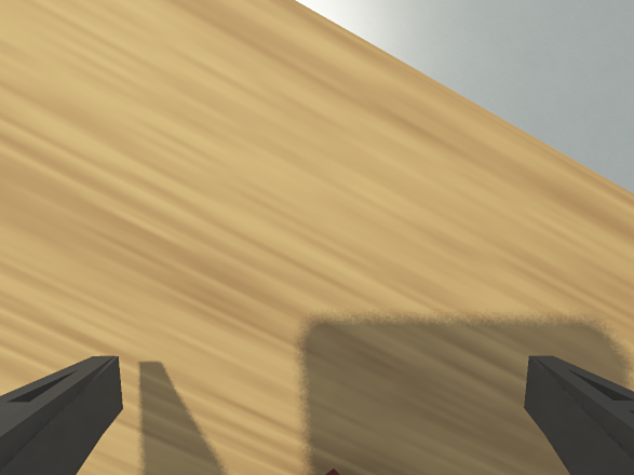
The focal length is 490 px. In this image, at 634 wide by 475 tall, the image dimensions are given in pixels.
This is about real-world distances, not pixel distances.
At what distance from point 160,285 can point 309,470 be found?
0.198 feet

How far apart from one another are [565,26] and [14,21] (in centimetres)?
79.7

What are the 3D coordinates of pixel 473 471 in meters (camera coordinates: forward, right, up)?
(0.124, 0.041, -0.061)

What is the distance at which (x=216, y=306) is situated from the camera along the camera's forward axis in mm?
117

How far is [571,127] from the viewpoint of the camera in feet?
2.441

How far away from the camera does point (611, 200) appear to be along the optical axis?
112 mm

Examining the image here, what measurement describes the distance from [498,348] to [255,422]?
2.50 inches

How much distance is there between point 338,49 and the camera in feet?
0.352

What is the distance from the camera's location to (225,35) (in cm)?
10.7

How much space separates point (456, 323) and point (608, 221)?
0.043 metres

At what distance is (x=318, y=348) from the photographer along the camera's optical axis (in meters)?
0.119

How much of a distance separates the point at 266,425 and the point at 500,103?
727 millimetres

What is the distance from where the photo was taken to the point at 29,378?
4.72 inches

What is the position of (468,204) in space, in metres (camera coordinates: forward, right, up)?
(0.113, 0.035, 0.008)

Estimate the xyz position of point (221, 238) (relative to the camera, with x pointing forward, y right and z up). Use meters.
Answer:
(0.114, -0.022, 0.000)

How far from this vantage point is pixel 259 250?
0.376ft

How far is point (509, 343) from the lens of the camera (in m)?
0.118
